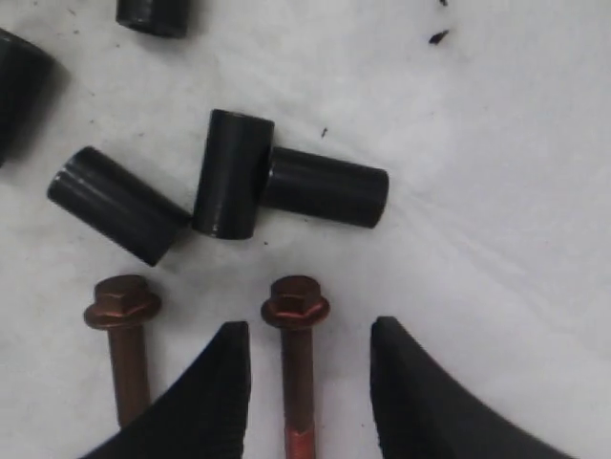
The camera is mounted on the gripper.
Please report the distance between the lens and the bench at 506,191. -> 14.7cm, roughly.
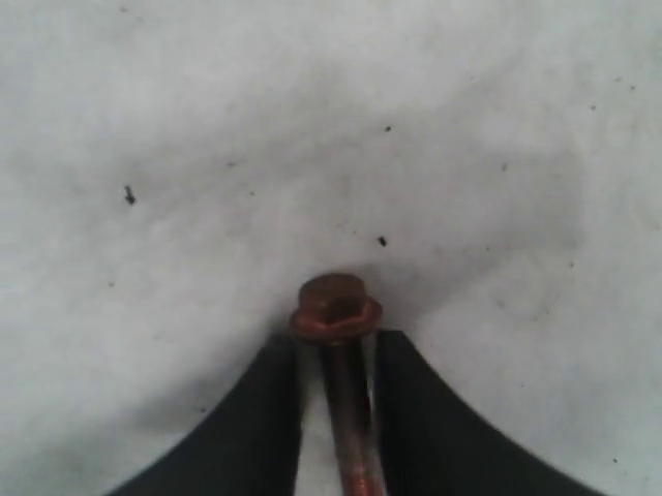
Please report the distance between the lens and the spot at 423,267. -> 12.8cm, roughly.
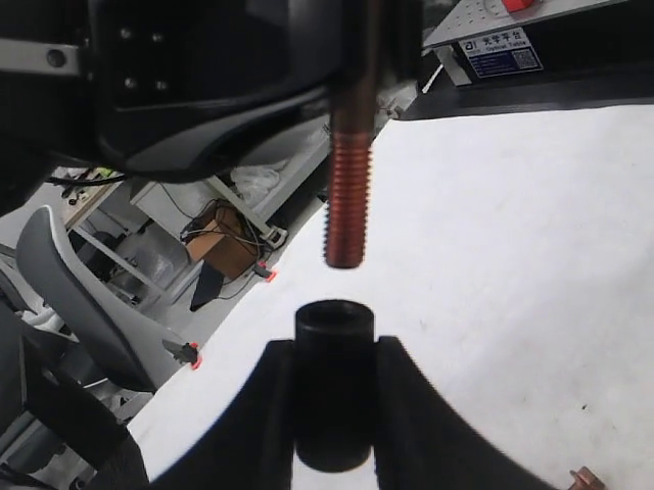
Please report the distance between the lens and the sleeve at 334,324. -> 10.6cm, roughly.
